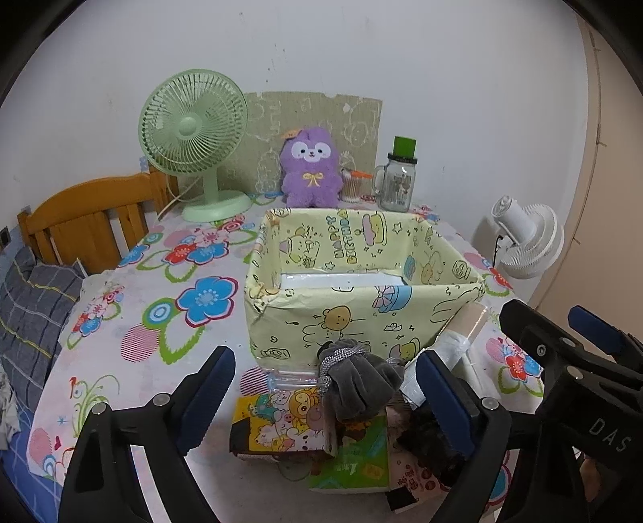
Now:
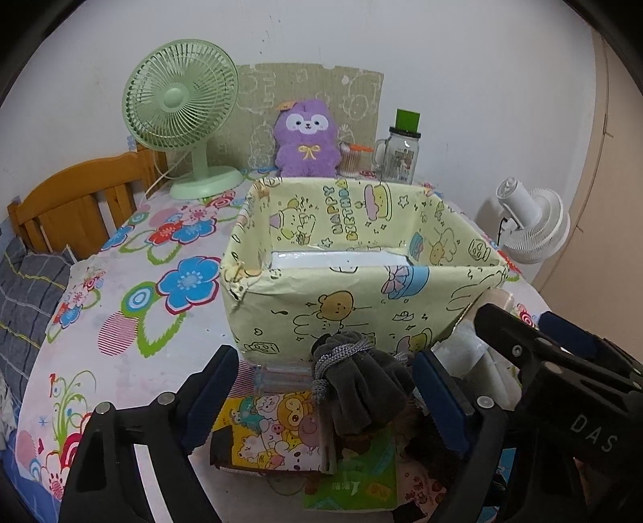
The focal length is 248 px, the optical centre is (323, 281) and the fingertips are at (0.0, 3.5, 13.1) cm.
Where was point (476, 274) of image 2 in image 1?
[454, 291]
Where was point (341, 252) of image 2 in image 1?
[343, 273]
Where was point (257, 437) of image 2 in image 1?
[271, 426]
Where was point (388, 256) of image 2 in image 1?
[384, 277]
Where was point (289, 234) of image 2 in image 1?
[297, 258]
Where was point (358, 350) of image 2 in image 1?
[354, 352]
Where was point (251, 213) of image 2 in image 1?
[266, 241]
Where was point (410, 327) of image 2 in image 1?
[400, 337]
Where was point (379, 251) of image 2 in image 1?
[376, 273]
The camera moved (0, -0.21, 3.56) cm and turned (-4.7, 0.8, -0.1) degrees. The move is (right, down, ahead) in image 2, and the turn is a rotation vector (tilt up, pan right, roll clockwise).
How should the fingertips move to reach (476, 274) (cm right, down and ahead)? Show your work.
In image 1: (454, 291)
Lens distortion: too large to triangulate
Estimated depth ≈ 13.7 cm
Right of the camera ≈ 9.8 cm
Down from the camera ≈ -0.4 cm
Offset = (right, down, depth) - fingertips = (9.8, -0.4, 13.7) - (0.0, 3.5, 13.1) = (9.8, -3.9, 0.6) cm
Between the fingers? no
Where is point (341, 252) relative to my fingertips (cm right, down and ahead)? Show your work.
In image 1: (343, 273)
Lens distortion: small
Corrected for the turn = (343, 273) rotated by (4.7, -0.8, 0.1) degrees = (340, 253)
Parallax in x = 340 - 341 = -1 px, too small to triangulate
Estimated depth ≈ 28.3 cm
Right of the camera = (x - centre x) × depth / focal length = (341 - 323) × 28.3 / 248 = 2.1 cm
Down from the camera = (y - centre y) × depth / focal length = (252 - 281) × 28.3 / 248 = -3.3 cm
Offset = (right, down, depth) - fingertips = (2.1, -3.3, 28.3) - (0.0, 3.5, 13.1) = (2.1, -6.8, 15.2) cm
Between the fingers? no
